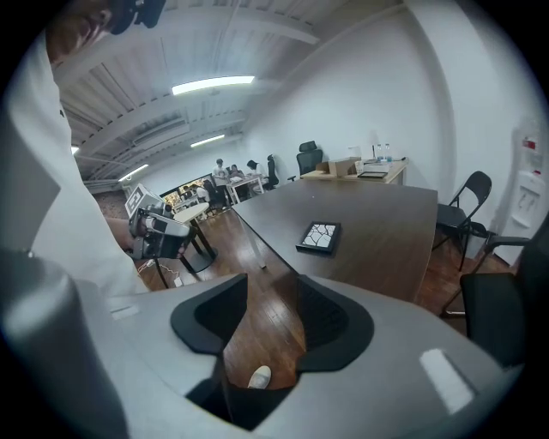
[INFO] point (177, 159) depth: 3.774 m.
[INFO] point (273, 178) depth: 3.427 m.
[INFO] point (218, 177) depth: 3.859 m.
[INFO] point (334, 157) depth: 1.755 m.
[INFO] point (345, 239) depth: 0.350 m.
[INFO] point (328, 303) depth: 0.060 m.
